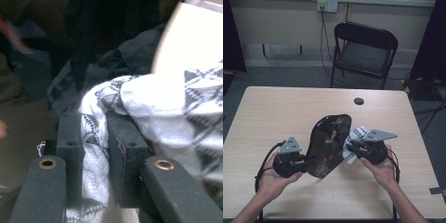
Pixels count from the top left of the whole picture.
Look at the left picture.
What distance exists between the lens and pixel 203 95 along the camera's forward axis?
0.08 metres

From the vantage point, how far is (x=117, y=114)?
0.09 m

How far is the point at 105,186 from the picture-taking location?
82mm

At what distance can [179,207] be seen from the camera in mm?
55

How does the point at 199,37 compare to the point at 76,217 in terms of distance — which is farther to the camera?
the point at 199,37

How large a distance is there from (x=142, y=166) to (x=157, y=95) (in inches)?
1.00

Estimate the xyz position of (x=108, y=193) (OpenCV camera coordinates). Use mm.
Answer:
(-1, 30, 82)

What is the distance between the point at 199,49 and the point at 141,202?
0.31m

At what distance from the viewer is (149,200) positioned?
0.233ft

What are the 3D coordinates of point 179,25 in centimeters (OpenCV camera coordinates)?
(10.8, -13.9, 39.0)

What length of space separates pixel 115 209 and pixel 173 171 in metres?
0.03

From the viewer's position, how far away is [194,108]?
0.260 ft

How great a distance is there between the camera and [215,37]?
36.5cm

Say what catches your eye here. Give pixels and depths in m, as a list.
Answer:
- cloth [185, 110]: 0.080 m

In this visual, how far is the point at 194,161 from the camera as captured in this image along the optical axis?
0.270ft

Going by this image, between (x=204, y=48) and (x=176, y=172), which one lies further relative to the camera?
(x=204, y=48)

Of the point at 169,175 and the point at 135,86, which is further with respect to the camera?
the point at 135,86

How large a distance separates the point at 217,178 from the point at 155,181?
28 mm
